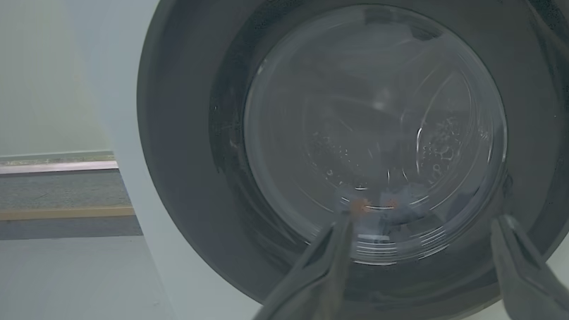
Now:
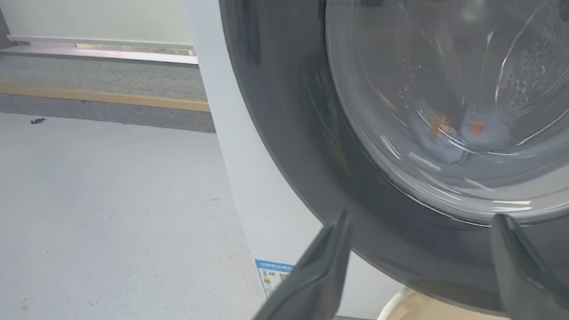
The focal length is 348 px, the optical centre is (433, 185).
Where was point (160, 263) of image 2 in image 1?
out of view
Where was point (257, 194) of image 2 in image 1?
[195, 297]
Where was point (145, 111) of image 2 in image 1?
[75, 222]
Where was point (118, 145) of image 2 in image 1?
[48, 262]
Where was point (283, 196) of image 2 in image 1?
[221, 295]
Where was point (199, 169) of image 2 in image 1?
[137, 275]
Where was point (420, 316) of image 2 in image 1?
out of view
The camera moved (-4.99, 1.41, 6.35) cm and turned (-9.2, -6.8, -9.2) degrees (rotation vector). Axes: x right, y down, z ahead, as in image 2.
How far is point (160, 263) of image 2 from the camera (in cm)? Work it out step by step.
In image 1: out of view, so can't triangulate
Depth ≈ 73.5 cm
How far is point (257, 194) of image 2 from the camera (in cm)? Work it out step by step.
In image 1: (195, 297)
Lens distortion: small
With the camera's turn undone = (195, 297) rotated by (9.2, 6.8, 9.2) degrees = (248, 200)
Shift in x = 248 - 257 = -9 px, too small to triangulate
Depth ≈ 45.6 cm
